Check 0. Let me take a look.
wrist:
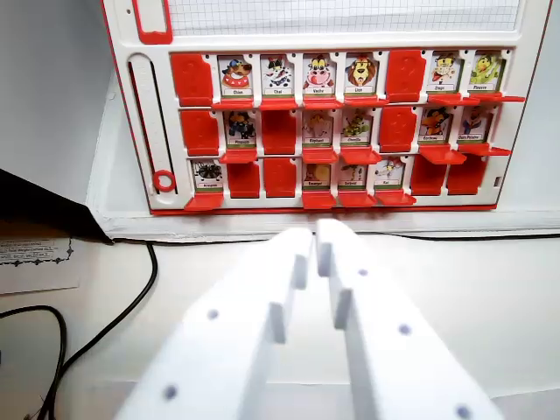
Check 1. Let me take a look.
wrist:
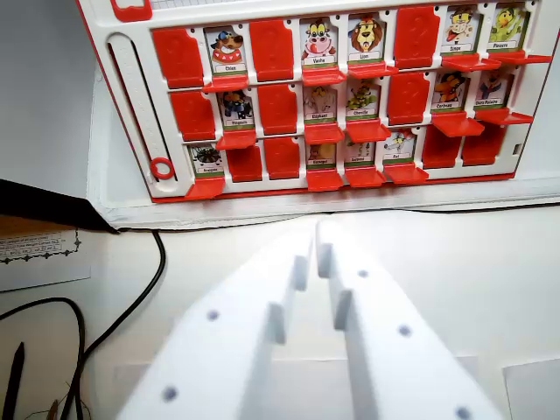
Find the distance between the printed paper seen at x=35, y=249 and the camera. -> 28.0 centimeters
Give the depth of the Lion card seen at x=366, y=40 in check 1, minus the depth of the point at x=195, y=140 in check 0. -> -3.8 centimeters
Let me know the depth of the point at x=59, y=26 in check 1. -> 25.7 centimeters
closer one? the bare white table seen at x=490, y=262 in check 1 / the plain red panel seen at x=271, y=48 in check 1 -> the plain red panel
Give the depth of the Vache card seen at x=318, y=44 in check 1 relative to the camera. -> 20.9 centimeters
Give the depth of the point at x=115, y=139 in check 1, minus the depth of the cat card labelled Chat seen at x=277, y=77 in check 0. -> 5.9 centimeters
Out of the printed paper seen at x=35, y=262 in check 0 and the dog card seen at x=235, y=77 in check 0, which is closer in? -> the dog card
